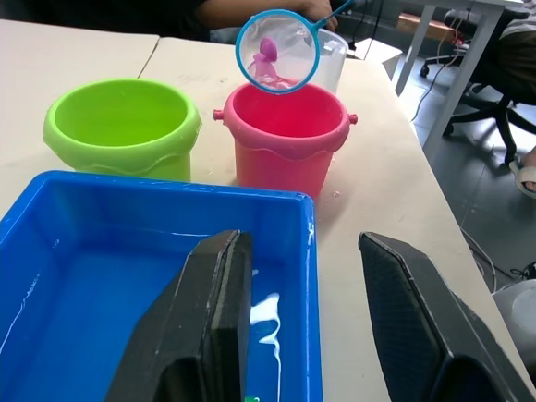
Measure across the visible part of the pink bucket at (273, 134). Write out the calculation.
Actual span ≈ 10.4 cm
Edges: (227, 127), (341, 145)
Apparent span = √((341 − 227)² + (145 − 127)²) = 115 px
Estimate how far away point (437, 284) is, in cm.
6.9
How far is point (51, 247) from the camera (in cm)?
26.0
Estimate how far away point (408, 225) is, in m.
0.395
